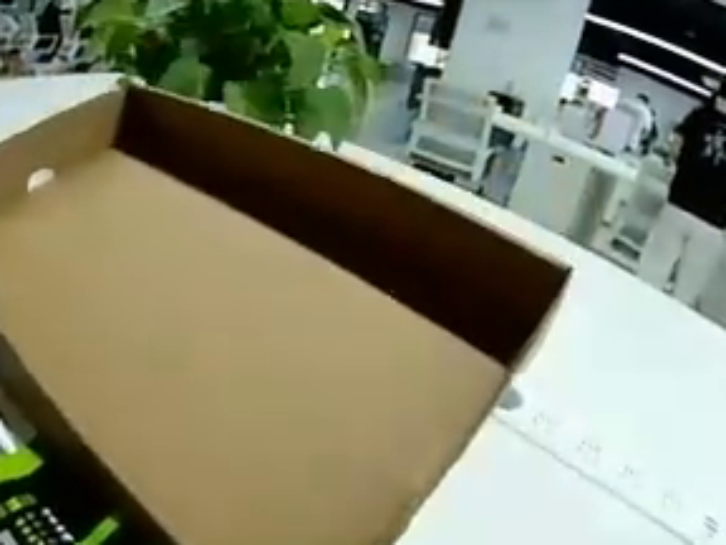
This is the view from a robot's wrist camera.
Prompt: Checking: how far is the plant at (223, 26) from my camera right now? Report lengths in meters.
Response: about 0.516 m

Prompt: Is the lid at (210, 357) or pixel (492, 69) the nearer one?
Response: the lid at (210, 357)

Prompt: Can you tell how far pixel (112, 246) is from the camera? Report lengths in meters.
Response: about 0.244 m

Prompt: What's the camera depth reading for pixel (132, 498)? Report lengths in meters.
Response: about 0.147 m

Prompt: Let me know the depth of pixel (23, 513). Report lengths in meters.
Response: about 0.147 m

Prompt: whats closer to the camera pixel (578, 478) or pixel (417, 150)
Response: pixel (578, 478)

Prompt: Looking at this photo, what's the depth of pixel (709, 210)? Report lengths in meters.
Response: about 2.198 m

